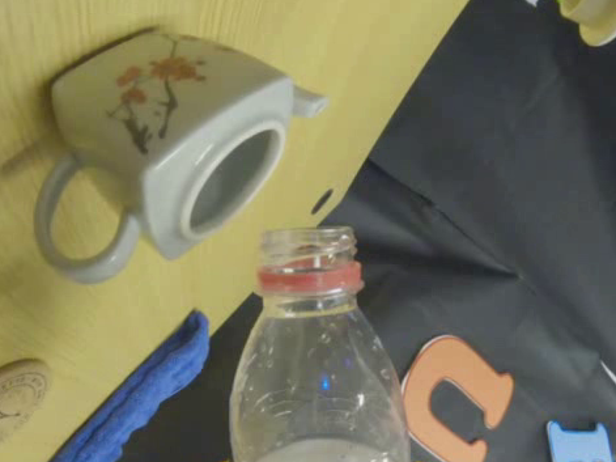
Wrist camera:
depth of pixel (217, 364): 65.9 centimeters
depth of pixel (243, 394): 11.5 centimeters
depth order pixel (462, 200) vs pixel (502, 403) - farther: pixel (462, 200)
measured depth of pixel (557, 58): 87.3 centimeters
estimated depth of pixel (396, 258): 97.8 centimeters
pixel (453, 169)–pixel (396, 258) distance: 30.2 centimeters
